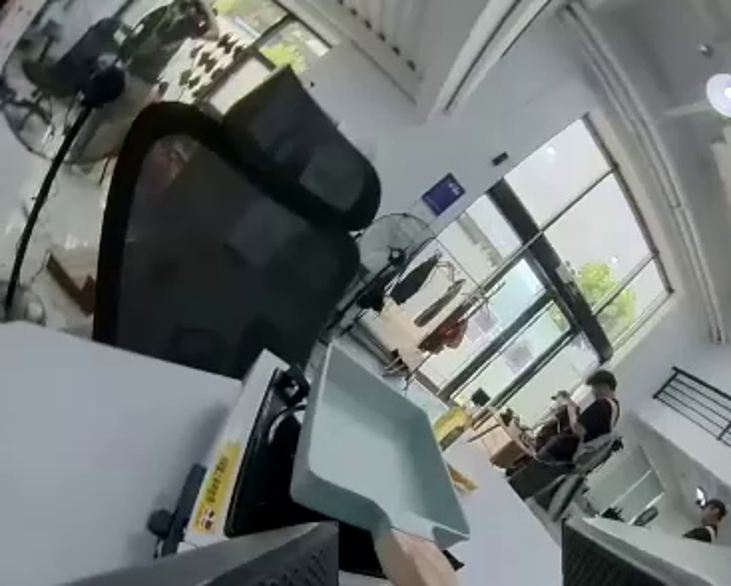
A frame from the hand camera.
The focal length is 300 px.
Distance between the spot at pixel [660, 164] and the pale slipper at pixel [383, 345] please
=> I can't spot any pale slipper.
